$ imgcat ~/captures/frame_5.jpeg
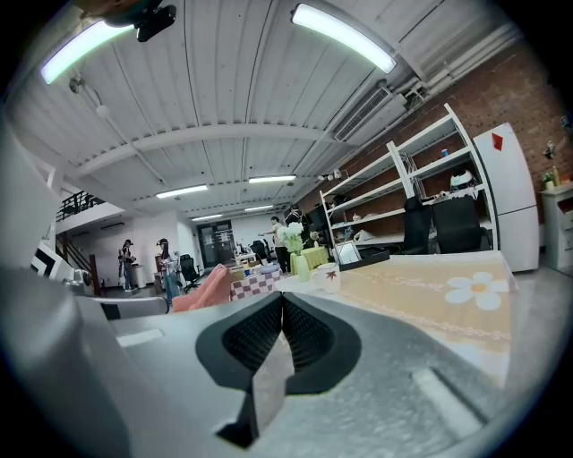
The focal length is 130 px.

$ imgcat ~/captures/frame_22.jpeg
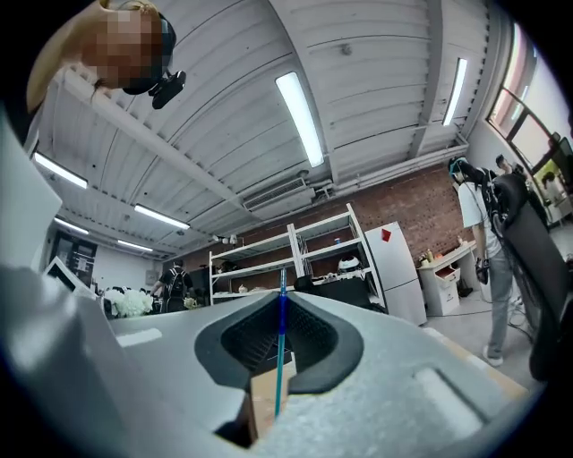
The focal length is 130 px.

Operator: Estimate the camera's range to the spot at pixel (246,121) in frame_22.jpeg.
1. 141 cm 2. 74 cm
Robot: 1.
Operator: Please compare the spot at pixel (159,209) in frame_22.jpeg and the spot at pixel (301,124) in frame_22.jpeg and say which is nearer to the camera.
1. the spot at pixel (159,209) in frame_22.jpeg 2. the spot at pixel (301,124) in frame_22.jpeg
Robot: 2.
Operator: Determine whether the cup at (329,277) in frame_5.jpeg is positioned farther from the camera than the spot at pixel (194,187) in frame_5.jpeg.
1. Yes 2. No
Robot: 2.
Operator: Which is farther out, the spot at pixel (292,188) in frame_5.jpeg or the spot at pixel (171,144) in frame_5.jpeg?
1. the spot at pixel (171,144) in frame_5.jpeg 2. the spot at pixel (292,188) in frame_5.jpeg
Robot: 2.
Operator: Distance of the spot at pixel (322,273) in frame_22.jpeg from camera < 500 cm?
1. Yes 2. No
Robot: 1.
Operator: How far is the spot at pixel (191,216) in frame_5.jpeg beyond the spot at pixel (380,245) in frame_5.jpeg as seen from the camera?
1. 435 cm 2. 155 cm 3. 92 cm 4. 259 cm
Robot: 4.
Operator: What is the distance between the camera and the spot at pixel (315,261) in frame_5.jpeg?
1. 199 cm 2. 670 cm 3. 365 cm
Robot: 1.
